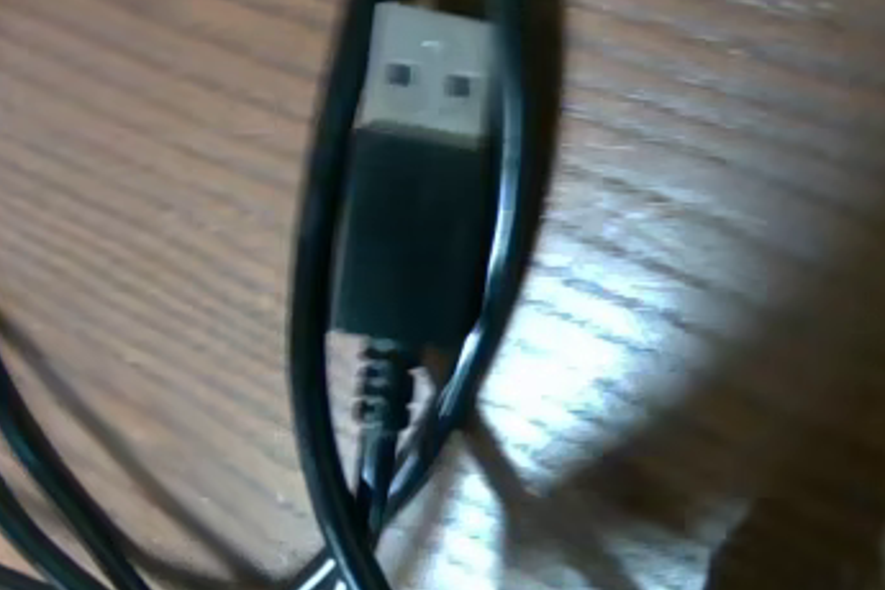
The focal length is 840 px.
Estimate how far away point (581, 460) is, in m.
0.10
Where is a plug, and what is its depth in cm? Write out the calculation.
Pixel: (414, 221)
Edge pixels: (351, 171), (488, 188)
Apparent span = sqrt((488 - 351)^2 + (188 - 171)^2) = 138 px
True span: about 1.4 cm
Distance from the camera = focal length * true span / apparent span = 840 * 1.4 / 138 = 8.5 cm
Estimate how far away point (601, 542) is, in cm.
10.0
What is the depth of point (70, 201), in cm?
12.0
